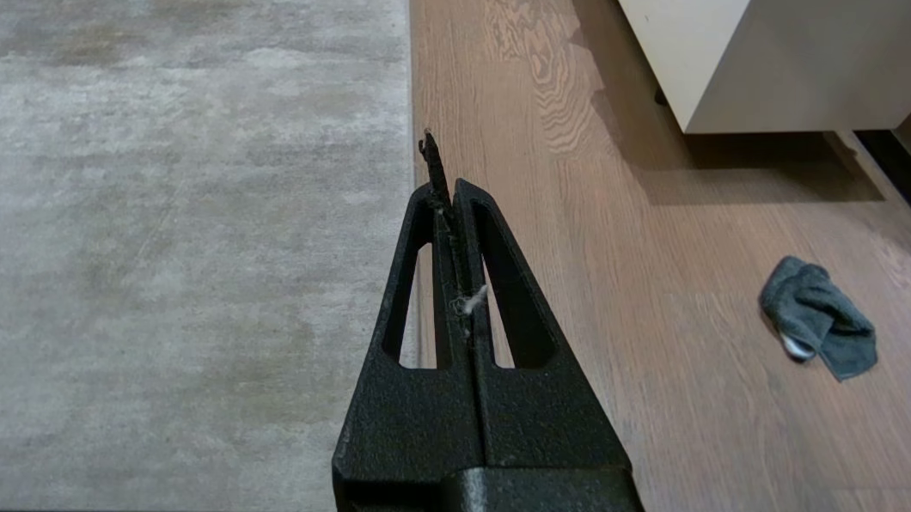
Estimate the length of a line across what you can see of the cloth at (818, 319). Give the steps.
Real size ≈ 11.2 cm
Endpoints: (785, 349), (845, 297)
Size in the image = √((845 − 785)² + (349 − 297)²) = 79 px
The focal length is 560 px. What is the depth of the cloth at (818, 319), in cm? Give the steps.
Depth = focal length × real size / size in the image = 560 × 11.2 / 79 = 79.4 cm
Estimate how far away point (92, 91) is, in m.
1.21
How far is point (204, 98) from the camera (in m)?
1.19
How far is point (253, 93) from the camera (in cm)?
120.1
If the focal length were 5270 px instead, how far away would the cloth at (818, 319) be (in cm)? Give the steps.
Depth = focal length × real size / size in the image = 5270 × 11.2 / 79 = 747.1 cm
